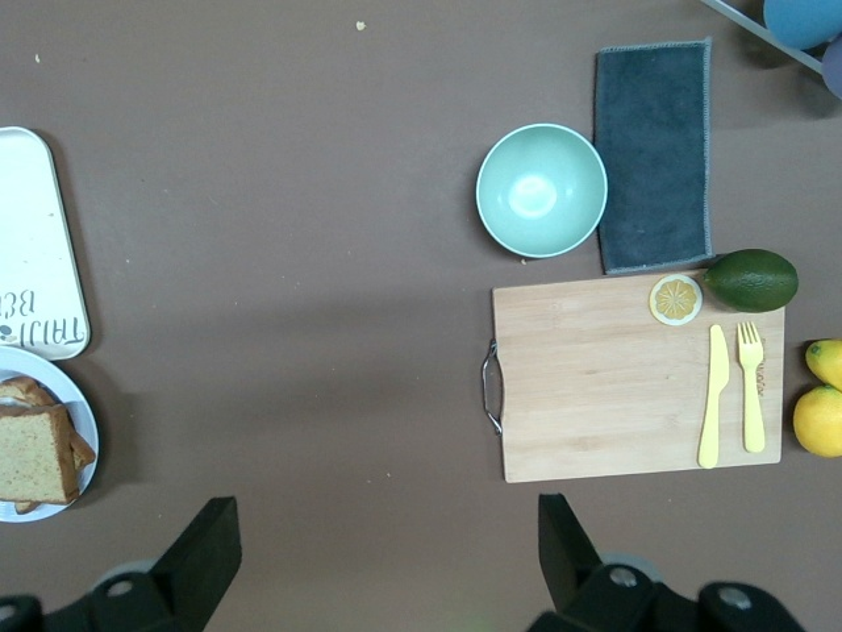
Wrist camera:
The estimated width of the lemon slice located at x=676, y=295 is 5.9 cm.
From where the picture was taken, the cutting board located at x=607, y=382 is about 59.4 cm away.
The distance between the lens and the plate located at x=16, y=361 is 57.8 cm.
